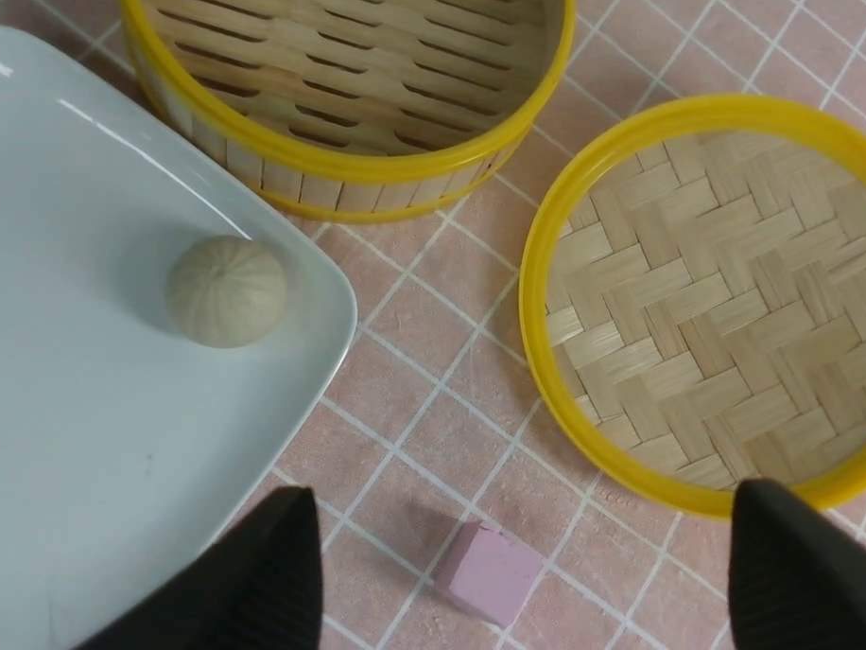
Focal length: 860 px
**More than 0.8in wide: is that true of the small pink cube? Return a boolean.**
true

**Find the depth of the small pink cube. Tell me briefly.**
Close to 15.4in.

